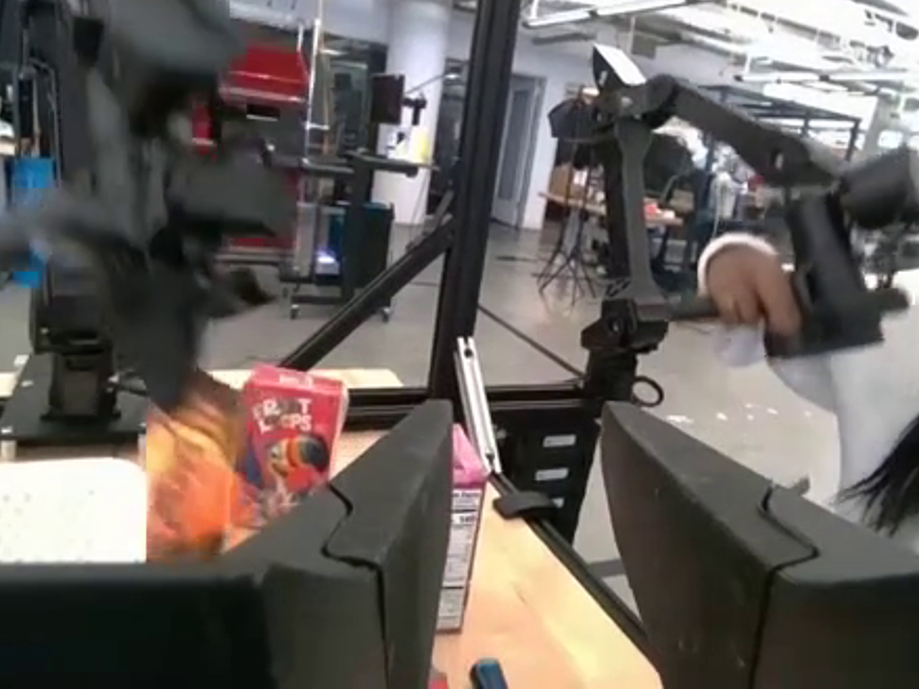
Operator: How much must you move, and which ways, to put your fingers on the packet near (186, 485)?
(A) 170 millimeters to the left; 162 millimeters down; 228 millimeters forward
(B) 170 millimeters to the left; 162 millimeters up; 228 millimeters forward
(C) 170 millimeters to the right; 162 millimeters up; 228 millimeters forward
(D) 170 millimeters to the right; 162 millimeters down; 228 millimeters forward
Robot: A
